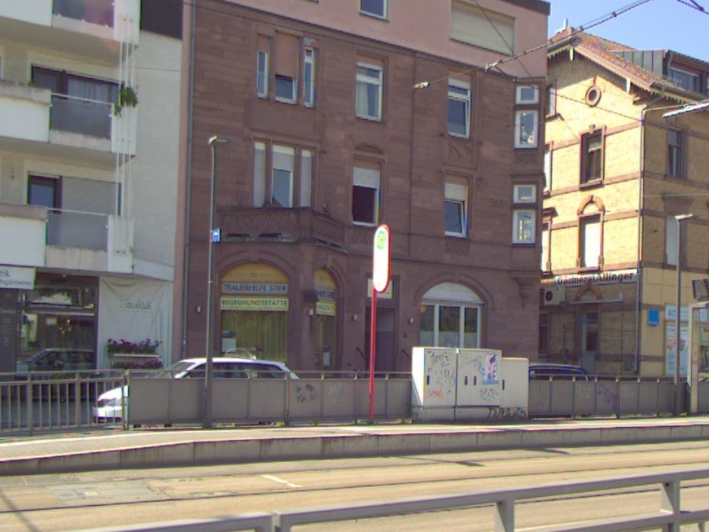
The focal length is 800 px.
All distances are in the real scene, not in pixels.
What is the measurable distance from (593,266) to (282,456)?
2679 centimetres

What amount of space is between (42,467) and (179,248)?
1386 centimetres

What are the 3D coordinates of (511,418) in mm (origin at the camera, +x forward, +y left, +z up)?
(16391, -3255, -3032)

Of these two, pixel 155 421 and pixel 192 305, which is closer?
pixel 155 421

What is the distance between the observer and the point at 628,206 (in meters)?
34.5

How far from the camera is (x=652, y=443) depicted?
1501cm

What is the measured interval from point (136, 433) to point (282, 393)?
10.3 feet

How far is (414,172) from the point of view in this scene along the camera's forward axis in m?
27.9

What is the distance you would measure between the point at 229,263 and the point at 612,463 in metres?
14.4

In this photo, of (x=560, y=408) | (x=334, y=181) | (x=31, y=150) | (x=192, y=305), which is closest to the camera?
(x=560, y=408)

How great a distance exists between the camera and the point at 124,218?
20923 millimetres

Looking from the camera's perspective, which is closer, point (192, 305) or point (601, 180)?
point (192, 305)

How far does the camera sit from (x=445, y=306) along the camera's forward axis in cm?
3433

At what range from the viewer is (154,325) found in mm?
22938

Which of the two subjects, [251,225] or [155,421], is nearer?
[155,421]

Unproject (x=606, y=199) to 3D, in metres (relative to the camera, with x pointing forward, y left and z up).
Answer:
(35.47, -11.05, 2.79)

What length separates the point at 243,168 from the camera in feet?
81.0

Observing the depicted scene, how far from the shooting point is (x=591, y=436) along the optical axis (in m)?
14.9

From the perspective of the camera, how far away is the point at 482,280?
29212mm

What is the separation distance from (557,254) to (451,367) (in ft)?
77.1

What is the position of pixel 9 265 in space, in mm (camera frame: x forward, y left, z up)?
(19487, 8332, -4)

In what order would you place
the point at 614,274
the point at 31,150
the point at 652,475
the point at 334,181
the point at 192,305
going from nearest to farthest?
the point at 652,475 → the point at 31,150 → the point at 192,305 → the point at 334,181 → the point at 614,274

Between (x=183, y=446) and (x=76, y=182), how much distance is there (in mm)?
13240
